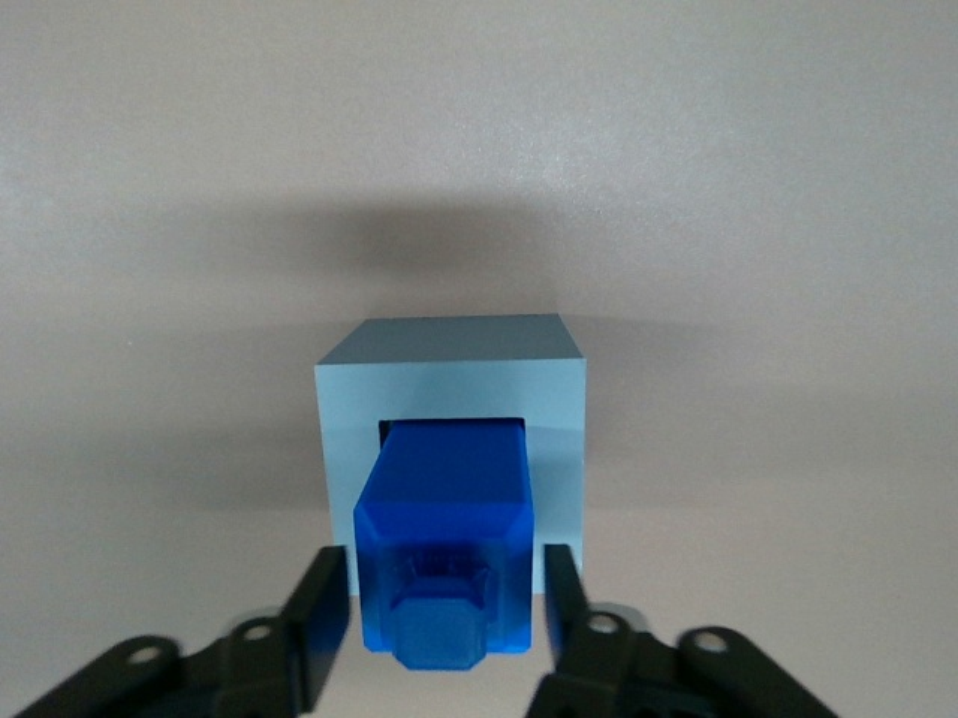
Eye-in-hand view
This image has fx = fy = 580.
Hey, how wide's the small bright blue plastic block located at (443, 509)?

4.5cm

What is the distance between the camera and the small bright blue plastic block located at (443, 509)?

14.9cm

